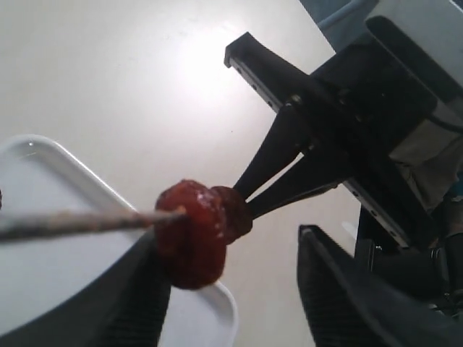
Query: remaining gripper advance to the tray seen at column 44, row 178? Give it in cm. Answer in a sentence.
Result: Ignoring sideways offset, the tray seen at column 44, row 178 is ahead of the fingertips along the approach axis by 15.2 centimeters.
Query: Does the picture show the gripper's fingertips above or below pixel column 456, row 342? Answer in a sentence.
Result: The gripper's fingertips appear above pixel column 456, row 342 in the picture.
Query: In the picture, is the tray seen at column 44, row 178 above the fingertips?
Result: Yes.
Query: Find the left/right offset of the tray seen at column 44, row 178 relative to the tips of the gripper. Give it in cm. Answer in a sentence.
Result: Lining my fingers up with the tray seen at column 44, row 178 takes a sideways move of 14.5 centimeters left.
